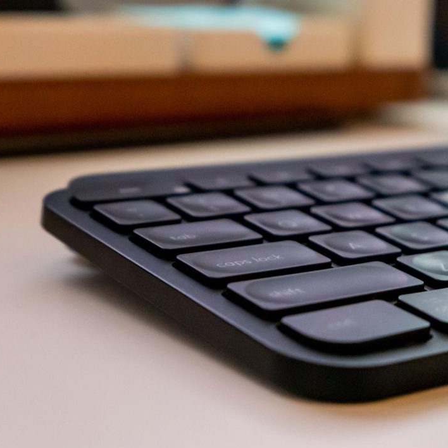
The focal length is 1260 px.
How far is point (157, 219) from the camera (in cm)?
27.0
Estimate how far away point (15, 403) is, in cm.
22.5
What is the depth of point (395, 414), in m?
0.225
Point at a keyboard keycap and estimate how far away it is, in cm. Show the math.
Pixel: (321, 288)
Edges: (233, 298), (421, 281)
Apparent span = √((421 - 233)² + (298 - 281)²) = 189 px
Physical span ≈ 3.6 cm
Depth = focal length · physical span / apparent span = 1260 · 3.6 / 189 = 24.0 cm
